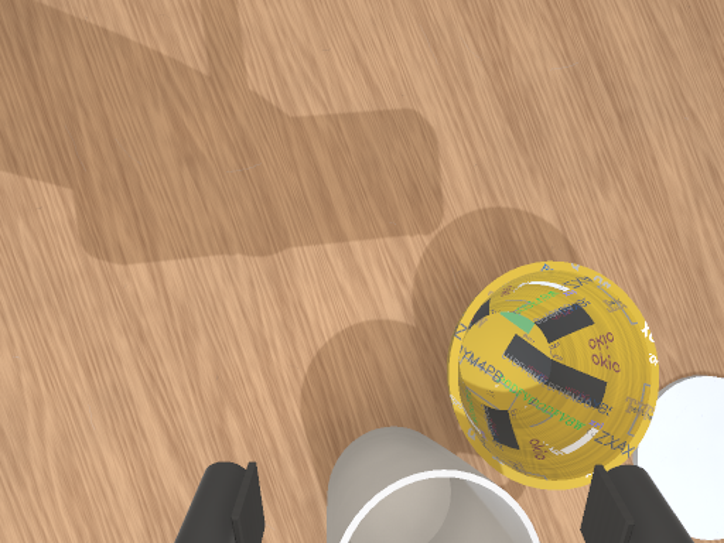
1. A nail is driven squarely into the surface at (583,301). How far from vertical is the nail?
71 deg
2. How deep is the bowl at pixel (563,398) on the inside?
0.052 meters
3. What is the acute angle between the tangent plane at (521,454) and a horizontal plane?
71 deg
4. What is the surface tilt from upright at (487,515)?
4 deg
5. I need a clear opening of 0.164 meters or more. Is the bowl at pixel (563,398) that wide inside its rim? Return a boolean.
false
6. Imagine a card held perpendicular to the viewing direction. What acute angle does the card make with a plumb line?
81 deg
